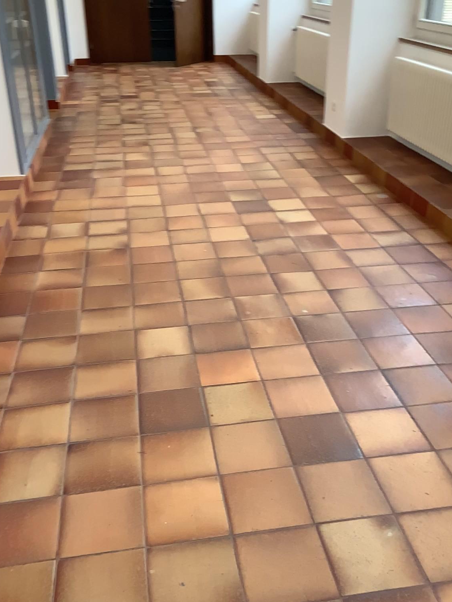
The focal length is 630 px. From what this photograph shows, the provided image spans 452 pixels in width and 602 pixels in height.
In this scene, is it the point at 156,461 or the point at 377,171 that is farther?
the point at 377,171

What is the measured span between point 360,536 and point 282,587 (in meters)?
0.29

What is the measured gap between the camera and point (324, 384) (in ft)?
8.31

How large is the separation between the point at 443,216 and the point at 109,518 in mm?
3058

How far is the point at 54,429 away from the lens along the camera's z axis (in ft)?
7.55

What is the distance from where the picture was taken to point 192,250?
3.79m

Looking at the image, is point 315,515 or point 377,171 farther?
point 377,171

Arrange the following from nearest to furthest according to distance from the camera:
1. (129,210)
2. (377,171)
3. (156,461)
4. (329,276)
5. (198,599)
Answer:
1. (198,599)
2. (156,461)
3. (329,276)
4. (129,210)
5. (377,171)

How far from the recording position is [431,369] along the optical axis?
8.59ft

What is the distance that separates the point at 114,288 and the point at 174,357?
774mm

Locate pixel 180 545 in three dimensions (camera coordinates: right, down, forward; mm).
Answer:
(-131, 704, 1815)

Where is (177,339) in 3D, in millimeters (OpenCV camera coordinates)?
(-218, 174, 2856)

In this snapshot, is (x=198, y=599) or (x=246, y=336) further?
(x=246, y=336)

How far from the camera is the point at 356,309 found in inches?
122

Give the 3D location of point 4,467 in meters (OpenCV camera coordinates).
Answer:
(-0.74, 0.56, 2.11)

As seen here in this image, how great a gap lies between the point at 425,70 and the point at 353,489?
3.56 meters

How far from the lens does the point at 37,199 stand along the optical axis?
4604 mm

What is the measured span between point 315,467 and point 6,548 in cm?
98

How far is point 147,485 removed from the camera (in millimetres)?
2035

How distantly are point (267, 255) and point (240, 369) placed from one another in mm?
1204

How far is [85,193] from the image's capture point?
15.6 ft

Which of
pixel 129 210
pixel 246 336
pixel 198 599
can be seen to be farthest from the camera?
pixel 129 210

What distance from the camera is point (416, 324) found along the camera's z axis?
2962 millimetres
